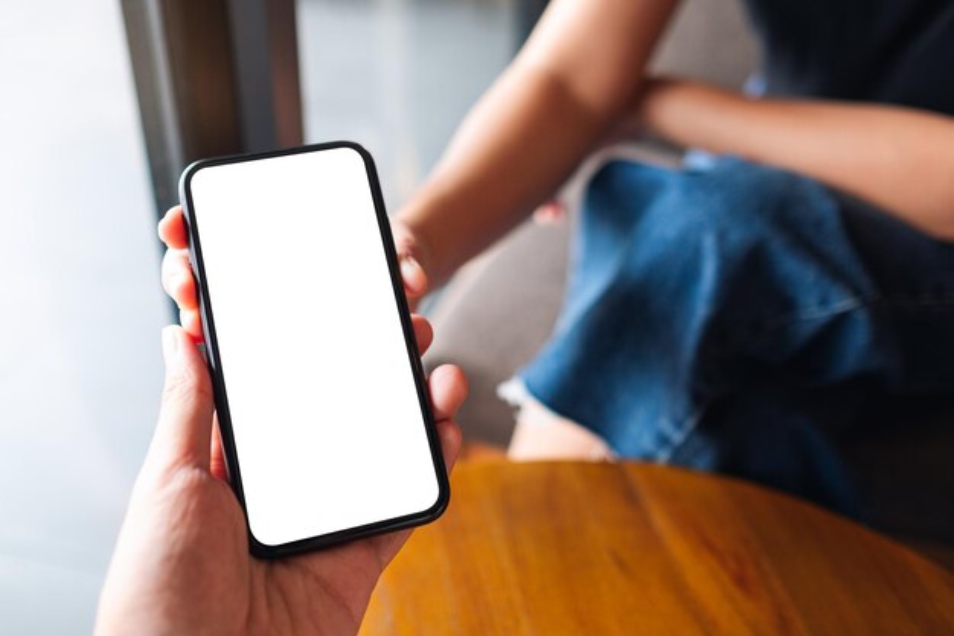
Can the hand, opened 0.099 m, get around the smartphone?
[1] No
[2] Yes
2
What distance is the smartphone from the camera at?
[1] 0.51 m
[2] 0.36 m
1
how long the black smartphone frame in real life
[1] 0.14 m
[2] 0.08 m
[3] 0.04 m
1
